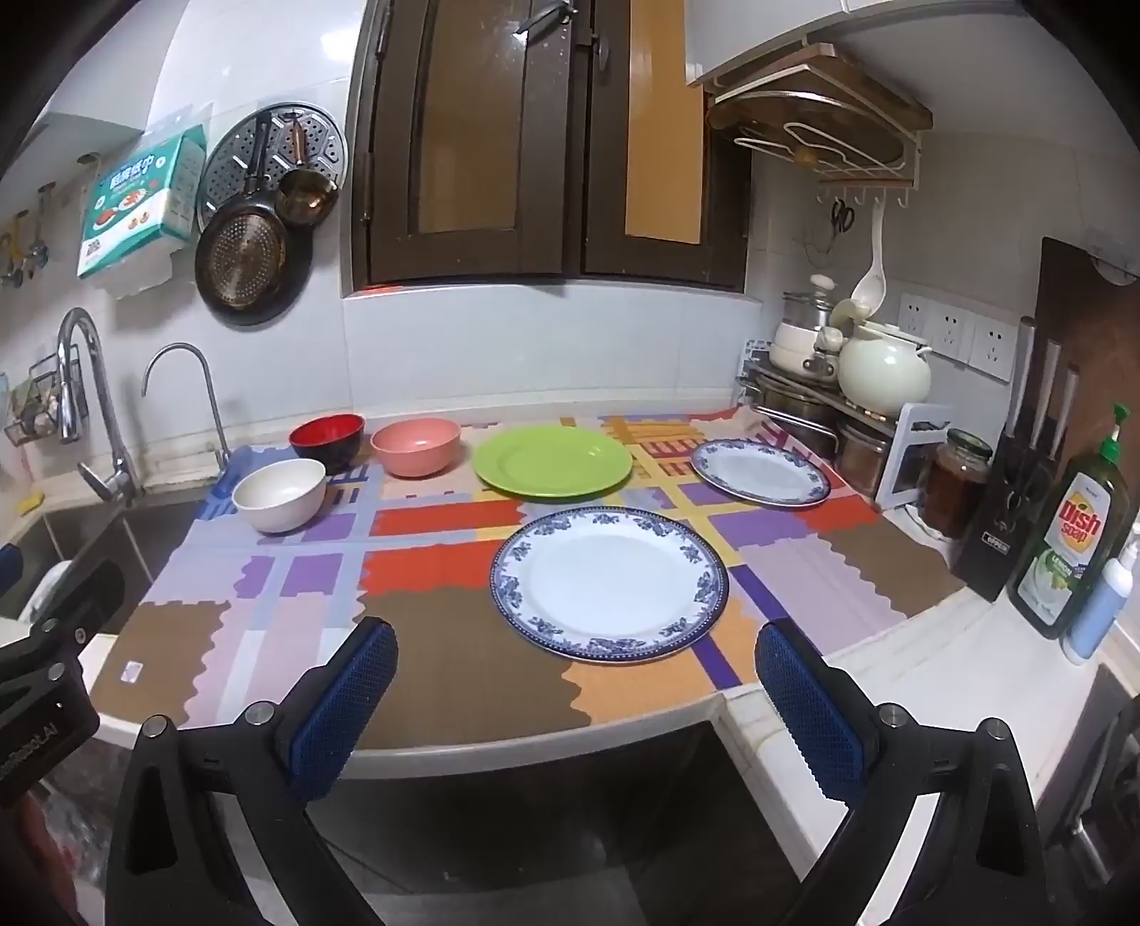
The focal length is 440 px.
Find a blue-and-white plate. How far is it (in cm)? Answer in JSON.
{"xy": [596, 583], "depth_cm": 40.5}
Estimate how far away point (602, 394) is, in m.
0.78
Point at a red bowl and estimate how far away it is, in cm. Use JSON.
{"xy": [326, 445], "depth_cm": 53.0}
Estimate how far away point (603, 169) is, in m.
0.64
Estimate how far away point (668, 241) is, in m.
0.74
